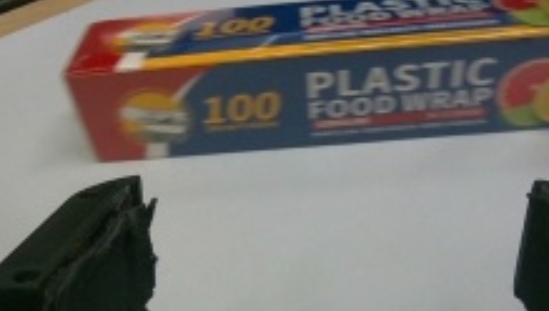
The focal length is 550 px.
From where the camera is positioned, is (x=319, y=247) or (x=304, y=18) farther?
(x=304, y=18)

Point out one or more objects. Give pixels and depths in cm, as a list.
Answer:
- sheet (329, 309): 20.1 cm

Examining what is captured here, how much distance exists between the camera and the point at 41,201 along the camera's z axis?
26.4 centimetres

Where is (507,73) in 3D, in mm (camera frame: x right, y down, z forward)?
(107, -37, 252)

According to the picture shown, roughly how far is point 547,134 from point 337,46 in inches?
4.55

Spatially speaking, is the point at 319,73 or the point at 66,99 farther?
the point at 66,99

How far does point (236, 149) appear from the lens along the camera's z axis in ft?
0.91

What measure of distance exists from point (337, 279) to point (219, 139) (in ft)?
0.32

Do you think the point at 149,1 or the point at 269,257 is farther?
the point at 149,1

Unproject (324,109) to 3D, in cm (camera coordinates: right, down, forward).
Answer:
(2.4, -2.2, 26.3)

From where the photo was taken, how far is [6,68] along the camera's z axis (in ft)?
1.23

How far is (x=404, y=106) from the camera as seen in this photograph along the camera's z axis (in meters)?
0.26

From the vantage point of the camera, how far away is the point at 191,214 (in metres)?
0.25

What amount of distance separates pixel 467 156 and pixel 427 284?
0.264 ft

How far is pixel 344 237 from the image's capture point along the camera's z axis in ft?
0.75

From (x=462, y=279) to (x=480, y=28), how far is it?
0.374 feet

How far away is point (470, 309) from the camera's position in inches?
7.68

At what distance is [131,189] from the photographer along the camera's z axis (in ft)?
0.31
